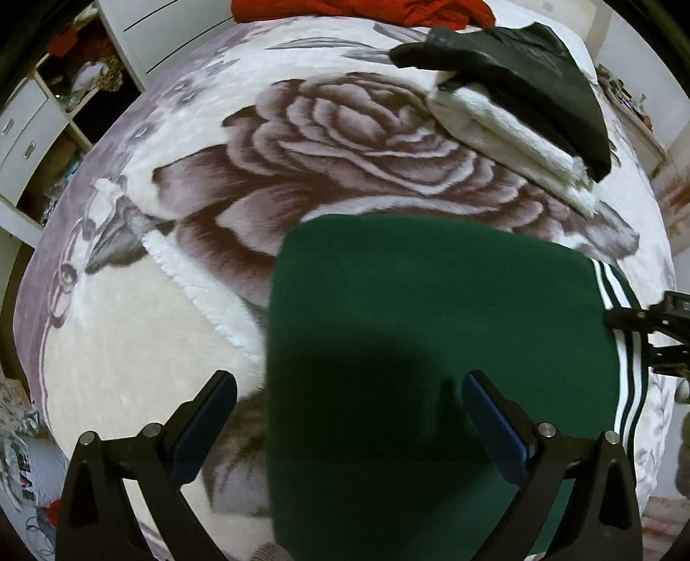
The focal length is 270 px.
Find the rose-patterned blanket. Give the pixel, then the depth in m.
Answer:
[346, 138], 0.311 m

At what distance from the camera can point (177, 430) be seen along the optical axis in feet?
0.212

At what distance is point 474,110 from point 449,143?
67 millimetres

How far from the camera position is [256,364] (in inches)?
8.56

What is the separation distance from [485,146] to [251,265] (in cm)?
32.8

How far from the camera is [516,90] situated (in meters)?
0.212

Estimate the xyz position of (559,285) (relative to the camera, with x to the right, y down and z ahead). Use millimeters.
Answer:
(139, 2, 135)

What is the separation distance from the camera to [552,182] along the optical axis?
27.3 centimetres

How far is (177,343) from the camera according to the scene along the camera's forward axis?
0.223 meters

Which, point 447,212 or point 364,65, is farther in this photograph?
point 364,65

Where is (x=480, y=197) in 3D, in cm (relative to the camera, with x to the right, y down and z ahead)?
(16.1, -9.9, 28.4)

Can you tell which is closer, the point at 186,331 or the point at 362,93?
the point at 186,331

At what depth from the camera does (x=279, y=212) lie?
0.890 ft

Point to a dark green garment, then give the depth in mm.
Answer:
[435,327], 136 mm

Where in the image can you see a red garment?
(359, 5)

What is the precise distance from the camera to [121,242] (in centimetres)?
26.9

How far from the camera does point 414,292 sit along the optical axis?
0.144 meters

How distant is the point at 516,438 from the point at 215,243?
0.287 meters

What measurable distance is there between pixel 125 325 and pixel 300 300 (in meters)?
0.239

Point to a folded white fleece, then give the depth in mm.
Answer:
(505, 138), 266 mm

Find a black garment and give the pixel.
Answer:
(523, 71)

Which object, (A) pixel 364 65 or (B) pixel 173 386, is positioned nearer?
(B) pixel 173 386
